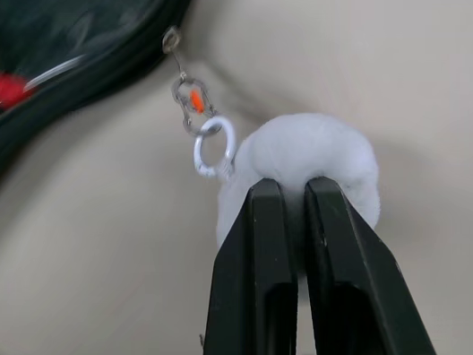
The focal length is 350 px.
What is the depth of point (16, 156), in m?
0.172
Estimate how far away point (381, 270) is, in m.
0.063
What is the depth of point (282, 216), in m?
0.073
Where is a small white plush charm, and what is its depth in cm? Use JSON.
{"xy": [318, 155], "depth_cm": 9.1}
